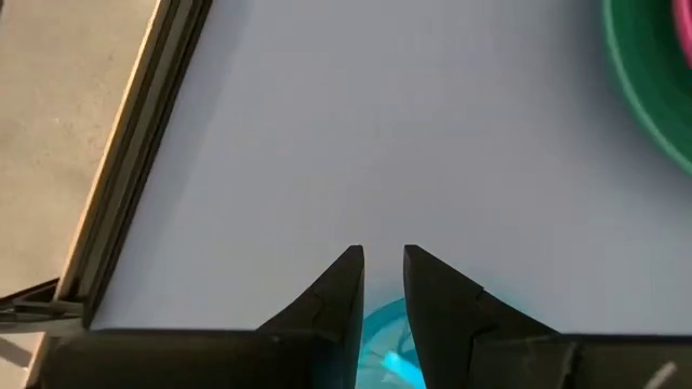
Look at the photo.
Seen from the hand camera, aiming at the round dark green plastic plate @ <652, 70> calls for a shift up.
The lateral correction needed for the round dark green plastic plate @ <652, 70> is to the right.
